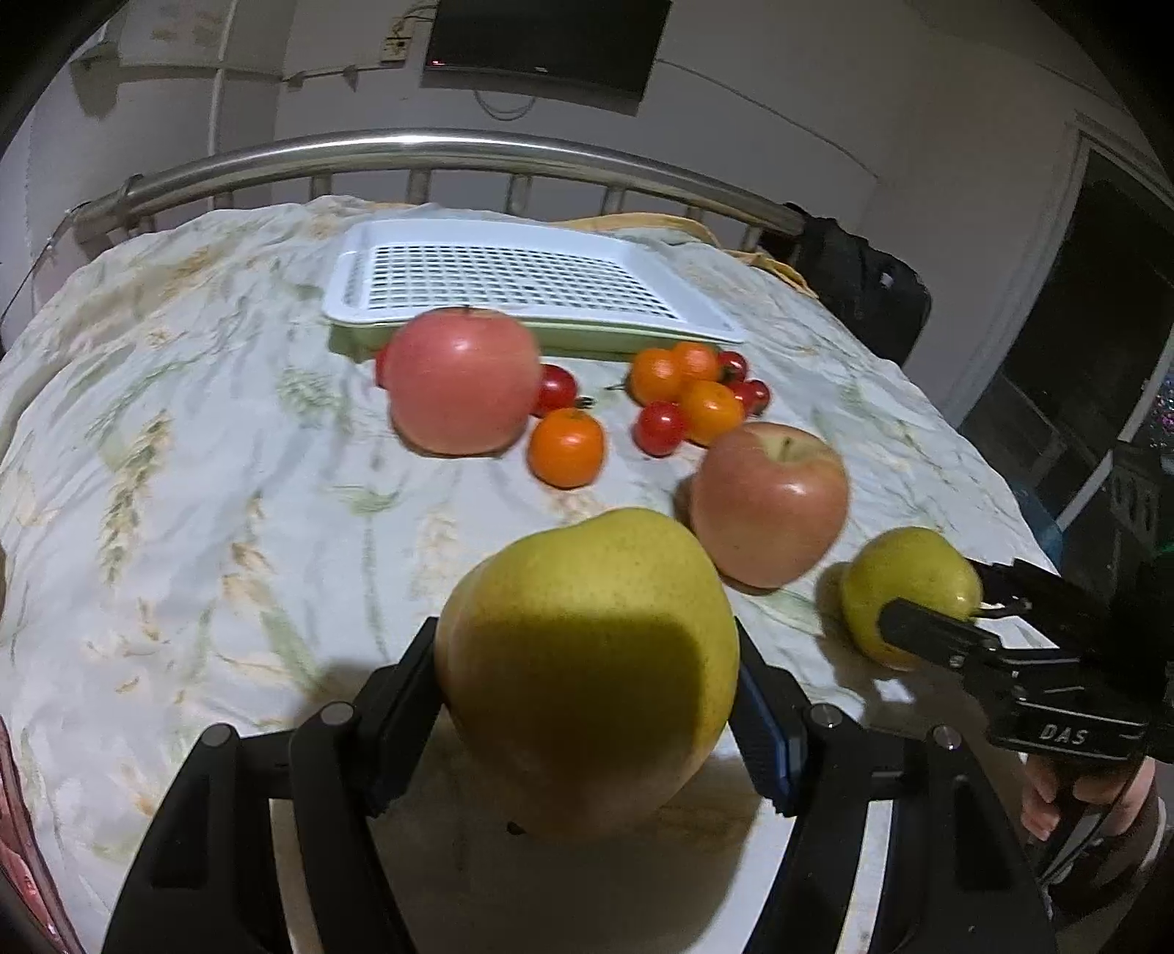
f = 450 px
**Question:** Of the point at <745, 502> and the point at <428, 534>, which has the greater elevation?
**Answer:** point at <745, 502>

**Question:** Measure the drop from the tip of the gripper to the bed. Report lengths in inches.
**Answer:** 1.1

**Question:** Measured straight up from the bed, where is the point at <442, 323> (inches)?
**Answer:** 2.2

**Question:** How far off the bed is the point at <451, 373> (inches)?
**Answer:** 1.7

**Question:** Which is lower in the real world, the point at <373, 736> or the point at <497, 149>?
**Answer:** point at <373, 736>

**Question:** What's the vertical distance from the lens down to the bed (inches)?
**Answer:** 5.7

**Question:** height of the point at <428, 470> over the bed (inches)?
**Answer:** 0.0

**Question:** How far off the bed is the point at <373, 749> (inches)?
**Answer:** 2.5

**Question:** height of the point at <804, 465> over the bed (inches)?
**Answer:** 2.3

